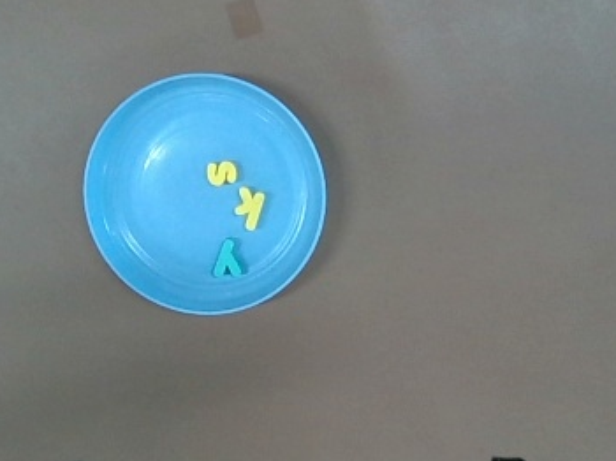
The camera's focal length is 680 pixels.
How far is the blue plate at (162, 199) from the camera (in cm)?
55.8
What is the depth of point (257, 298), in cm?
56.8
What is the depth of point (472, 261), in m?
0.583
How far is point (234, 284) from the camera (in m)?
0.579
